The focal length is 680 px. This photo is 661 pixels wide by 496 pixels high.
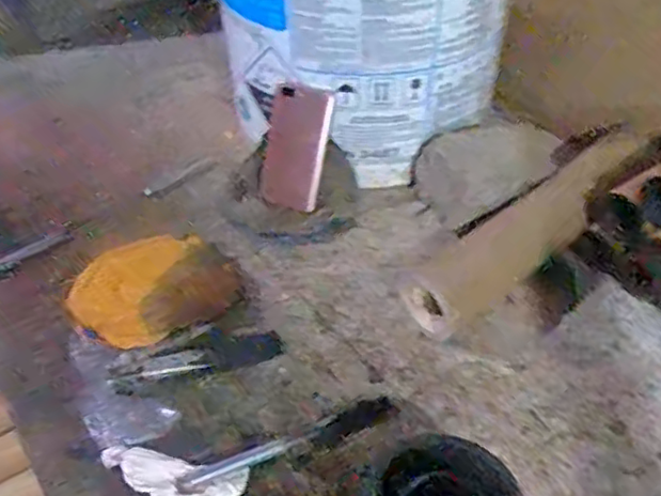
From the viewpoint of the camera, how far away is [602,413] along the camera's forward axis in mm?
604

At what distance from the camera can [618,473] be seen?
0.558 meters

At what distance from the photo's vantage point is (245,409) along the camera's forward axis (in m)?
0.597

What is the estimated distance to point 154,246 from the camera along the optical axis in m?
0.737

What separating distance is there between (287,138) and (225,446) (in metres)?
0.401

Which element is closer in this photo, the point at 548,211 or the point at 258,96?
the point at 548,211

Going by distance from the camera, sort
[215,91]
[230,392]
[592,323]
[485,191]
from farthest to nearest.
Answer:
1. [215,91]
2. [485,191]
3. [592,323]
4. [230,392]

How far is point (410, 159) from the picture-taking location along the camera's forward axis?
0.839 meters

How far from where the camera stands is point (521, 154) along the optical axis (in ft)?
2.545

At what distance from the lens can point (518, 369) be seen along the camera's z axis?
2.111ft

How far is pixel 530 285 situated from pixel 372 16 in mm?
322

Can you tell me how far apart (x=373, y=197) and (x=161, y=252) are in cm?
26.2

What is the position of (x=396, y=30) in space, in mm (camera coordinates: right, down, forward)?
(70, -229, 721)

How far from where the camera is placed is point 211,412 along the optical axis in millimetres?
596

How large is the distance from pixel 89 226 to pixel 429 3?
454 mm

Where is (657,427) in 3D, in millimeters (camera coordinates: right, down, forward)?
(282, 154, 589)

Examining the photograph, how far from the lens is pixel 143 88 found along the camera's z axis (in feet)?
3.554

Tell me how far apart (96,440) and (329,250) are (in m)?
0.325

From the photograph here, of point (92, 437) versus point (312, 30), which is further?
point (312, 30)

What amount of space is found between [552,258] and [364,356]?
0.230 metres

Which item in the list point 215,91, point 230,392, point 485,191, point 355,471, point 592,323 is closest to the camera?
point 355,471

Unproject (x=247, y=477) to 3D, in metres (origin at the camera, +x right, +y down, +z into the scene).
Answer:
(-0.067, 0.184, 0.550)
